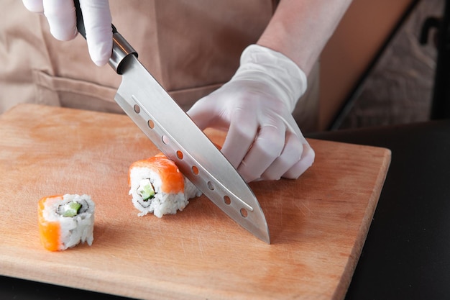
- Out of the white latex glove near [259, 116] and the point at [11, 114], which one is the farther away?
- the point at [11, 114]
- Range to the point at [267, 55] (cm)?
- 87 centimetres
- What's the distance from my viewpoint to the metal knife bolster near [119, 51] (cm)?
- 75 centimetres
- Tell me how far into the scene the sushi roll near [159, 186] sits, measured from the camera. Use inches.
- 29 inches
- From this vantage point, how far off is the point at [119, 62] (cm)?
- 75 centimetres
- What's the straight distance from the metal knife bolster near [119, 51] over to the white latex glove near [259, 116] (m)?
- 0.13 metres
